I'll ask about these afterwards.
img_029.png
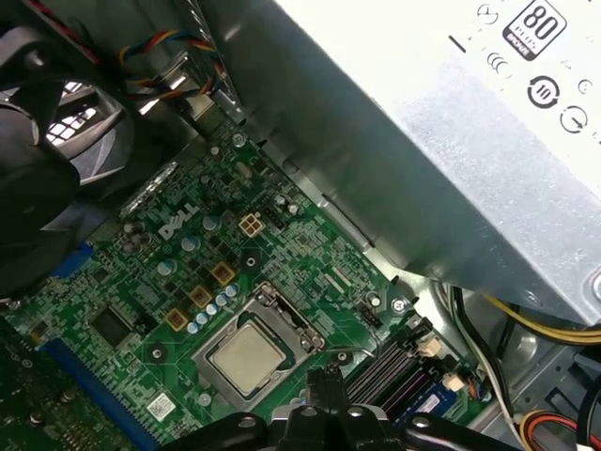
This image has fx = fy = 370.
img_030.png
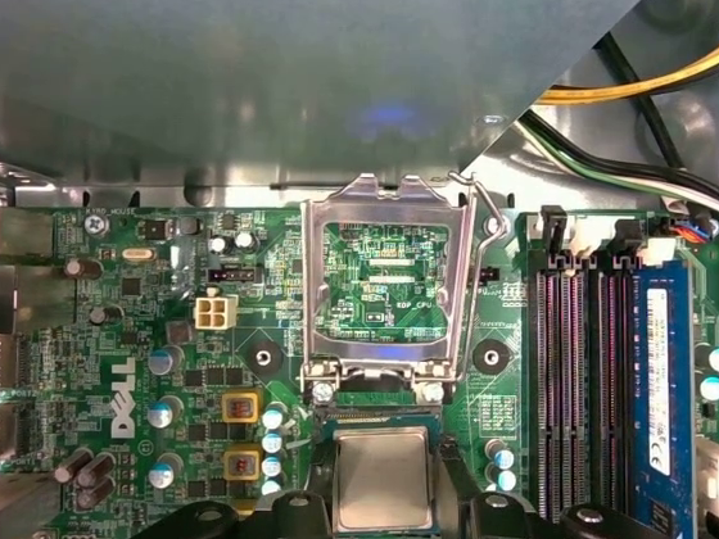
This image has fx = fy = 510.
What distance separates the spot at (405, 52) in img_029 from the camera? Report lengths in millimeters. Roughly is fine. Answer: It's 75 mm away.
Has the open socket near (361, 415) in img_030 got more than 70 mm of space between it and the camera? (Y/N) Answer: Y
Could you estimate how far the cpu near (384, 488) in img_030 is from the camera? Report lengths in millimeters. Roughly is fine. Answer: It's about 159 mm away.
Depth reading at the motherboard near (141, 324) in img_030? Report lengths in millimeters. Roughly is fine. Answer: Maybe 168 mm.
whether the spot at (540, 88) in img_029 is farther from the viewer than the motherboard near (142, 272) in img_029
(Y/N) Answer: N
